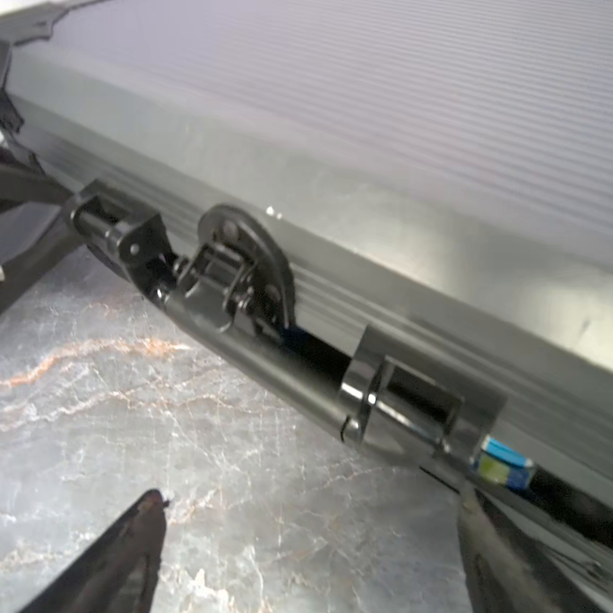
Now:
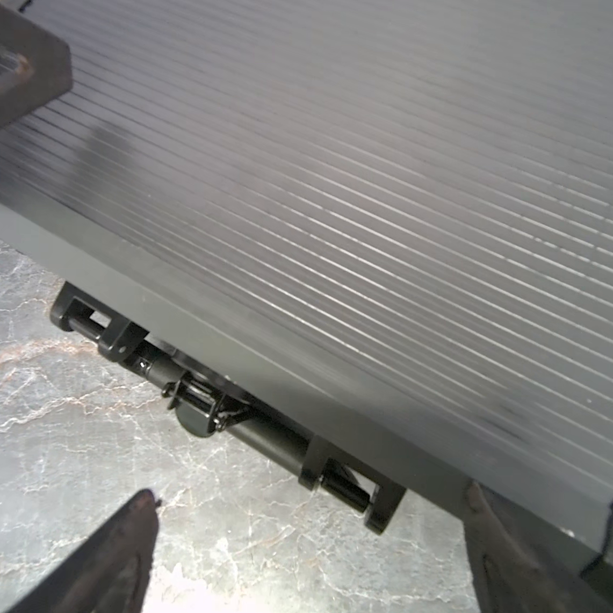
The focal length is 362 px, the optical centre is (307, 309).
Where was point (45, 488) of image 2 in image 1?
[80, 478]
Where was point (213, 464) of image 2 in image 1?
[246, 466]
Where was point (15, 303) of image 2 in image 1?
[81, 306]
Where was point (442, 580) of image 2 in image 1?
out of view
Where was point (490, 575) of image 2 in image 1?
on the gripper
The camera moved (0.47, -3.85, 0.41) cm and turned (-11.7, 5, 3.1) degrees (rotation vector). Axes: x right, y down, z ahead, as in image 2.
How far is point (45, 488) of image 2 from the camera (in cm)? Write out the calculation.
Same point in image 1: (80, 478)
Lens distortion: small, but non-square pixels can throw off triangulation
Estimated depth ≈ 19.7 cm
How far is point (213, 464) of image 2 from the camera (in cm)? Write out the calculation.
Same point in image 1: (246, 466)
Lens distortion: small, but non-square pixels can throw off triangulation
Estimated depth ≈ 19.3 cm
